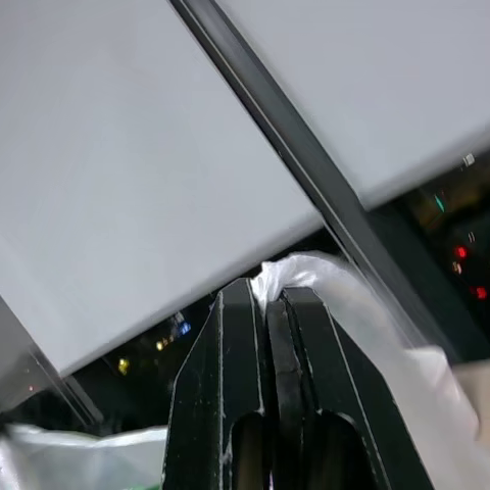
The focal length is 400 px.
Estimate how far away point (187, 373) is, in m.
0.069
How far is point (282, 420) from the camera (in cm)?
6.4
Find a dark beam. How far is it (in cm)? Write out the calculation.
Position in the image: (305, 174)
Opposite edges: (303, 189), (336, 166)
Apparent span = √((336 - 303)² + (189 - 166)²) = 40 px
Actual span ≈ 6.8 cm
Distance = focal length × actual span / apparent span = 400 × 6.8 / 40 = 68.0 cm
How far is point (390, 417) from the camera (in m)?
0.061
